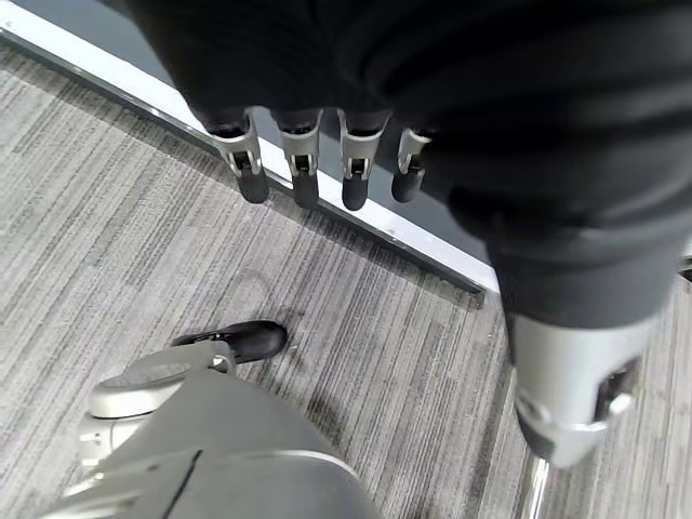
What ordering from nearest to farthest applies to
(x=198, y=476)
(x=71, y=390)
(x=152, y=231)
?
1. (x=198, y=476)
2. (x=71, y=390)
3. (x=152, y=231)

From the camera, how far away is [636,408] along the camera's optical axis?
2.687ft

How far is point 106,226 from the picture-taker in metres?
0.56

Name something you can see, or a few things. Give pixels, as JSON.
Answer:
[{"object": "floor", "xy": [130, 215]}]

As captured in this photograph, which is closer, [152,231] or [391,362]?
[152,231]

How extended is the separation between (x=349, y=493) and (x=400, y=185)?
0.480 ft

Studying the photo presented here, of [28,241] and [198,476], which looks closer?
[198,476]

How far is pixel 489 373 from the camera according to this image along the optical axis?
72.1cm

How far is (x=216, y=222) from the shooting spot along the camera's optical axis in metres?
0.61

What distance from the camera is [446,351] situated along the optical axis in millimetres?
700

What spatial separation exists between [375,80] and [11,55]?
33.04 inches

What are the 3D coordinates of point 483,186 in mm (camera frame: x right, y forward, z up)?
(23, 59, 16)

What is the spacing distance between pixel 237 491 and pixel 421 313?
0.61 metres

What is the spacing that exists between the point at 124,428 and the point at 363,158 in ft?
0.84

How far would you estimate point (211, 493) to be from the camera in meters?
0.11

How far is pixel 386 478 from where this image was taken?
0.61 metres

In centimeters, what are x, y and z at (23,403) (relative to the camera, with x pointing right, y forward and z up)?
(-46.9, 47.7, -17.8)

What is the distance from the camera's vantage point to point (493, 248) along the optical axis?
64 millimetres
